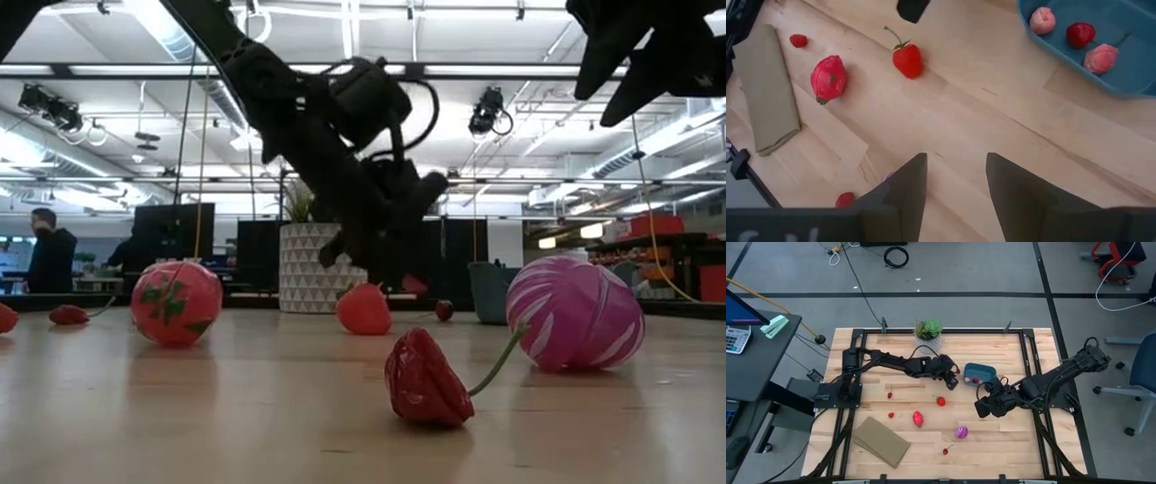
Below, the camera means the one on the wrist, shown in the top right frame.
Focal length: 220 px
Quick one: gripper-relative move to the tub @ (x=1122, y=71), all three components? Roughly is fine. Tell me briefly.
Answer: 7 inches right, 1 inch up and 5 inches forward, gripper frame.
